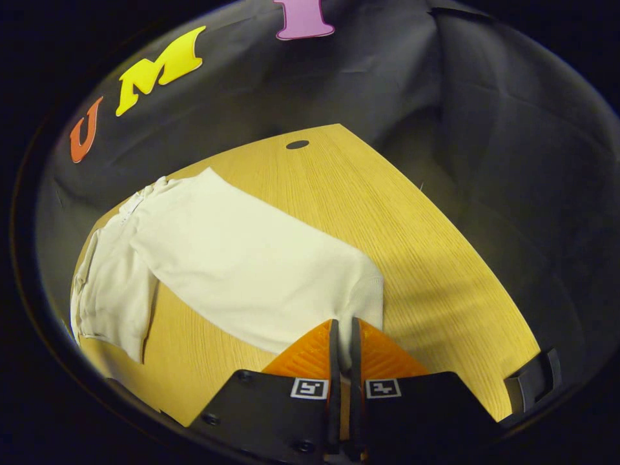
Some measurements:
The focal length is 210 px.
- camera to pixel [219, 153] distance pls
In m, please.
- Somewhere near 0.56 metres.
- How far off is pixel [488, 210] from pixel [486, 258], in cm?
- Estimated: 18 centimetres.
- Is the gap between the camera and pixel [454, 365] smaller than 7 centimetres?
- no
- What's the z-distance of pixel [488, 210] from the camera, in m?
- 0.41 metres.
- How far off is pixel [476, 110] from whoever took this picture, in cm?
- The depth is 32 centimetres.
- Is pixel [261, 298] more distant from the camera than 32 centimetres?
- no
